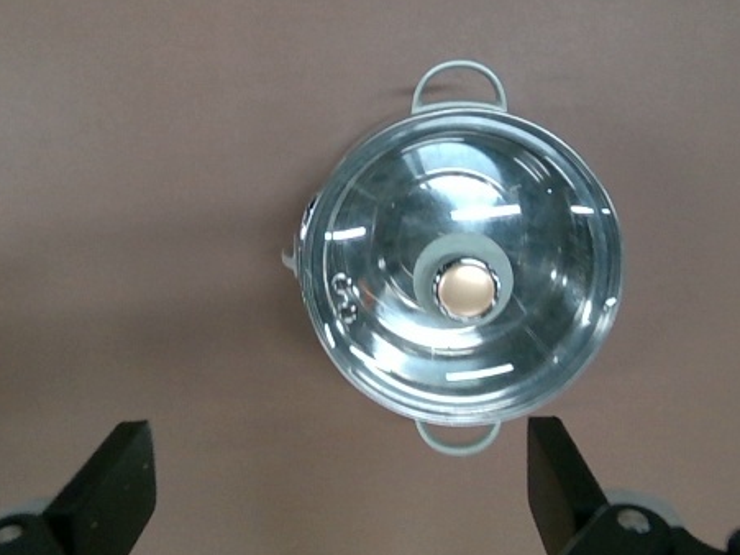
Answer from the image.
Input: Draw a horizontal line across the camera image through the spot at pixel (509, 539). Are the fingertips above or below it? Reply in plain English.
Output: The fingertips appear above the spot at pixel (509, 539) in the camera image.
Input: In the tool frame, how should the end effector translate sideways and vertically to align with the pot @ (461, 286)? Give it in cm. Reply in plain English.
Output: The alignment correction needed for the pot @ (461, 286) in the gripper frame is 6.6 cm right and 2.9 cm down.
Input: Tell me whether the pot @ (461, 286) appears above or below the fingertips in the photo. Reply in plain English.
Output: In the photo, the pot @ (461, 286) is above the fingertips.
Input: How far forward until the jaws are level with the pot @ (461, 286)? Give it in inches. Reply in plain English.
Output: Along the tool axis, the pot @ (461, 286) sits beyond the tool tip by 10.1 in.
